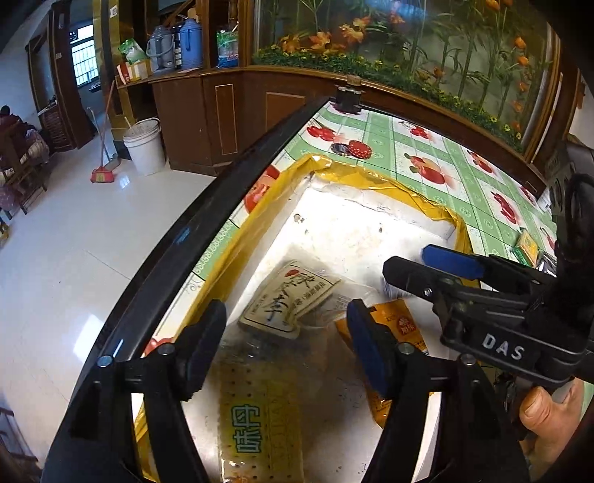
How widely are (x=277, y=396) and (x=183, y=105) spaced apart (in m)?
1.483

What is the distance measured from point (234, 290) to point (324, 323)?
68 millimetres

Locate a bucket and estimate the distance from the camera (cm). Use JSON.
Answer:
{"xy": [145, 147], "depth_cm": 132.7}

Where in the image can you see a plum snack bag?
(290, 301)

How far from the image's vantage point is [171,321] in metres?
0.142

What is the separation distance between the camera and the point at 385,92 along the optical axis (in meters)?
0.880

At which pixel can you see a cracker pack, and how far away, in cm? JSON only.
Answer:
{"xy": [260, 420], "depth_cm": 9.8}

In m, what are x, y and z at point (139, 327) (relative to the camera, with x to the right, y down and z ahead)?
(-0.107, 0.062, 0.136)

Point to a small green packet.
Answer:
[527, 245]

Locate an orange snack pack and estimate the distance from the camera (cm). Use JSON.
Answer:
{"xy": [401, 327], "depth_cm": 14.6}

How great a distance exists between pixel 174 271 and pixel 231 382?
3.85 inches

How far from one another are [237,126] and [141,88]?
0.930 meters

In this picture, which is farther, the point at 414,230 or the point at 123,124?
the point at 123,124

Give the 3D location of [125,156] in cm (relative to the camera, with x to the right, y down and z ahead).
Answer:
(-152.0, -82.8, 166.7)

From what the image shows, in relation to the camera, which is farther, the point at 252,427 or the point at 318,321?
the point at 318,321

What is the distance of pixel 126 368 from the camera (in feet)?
0.213

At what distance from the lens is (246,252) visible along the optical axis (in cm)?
15.6

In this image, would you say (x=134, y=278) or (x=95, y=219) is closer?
(x=134, y=278)

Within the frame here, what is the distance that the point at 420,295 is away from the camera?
0.352 feet

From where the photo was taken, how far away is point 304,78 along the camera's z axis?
0.961 meters

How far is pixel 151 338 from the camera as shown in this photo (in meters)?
0.132

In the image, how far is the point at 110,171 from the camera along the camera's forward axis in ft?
4.801
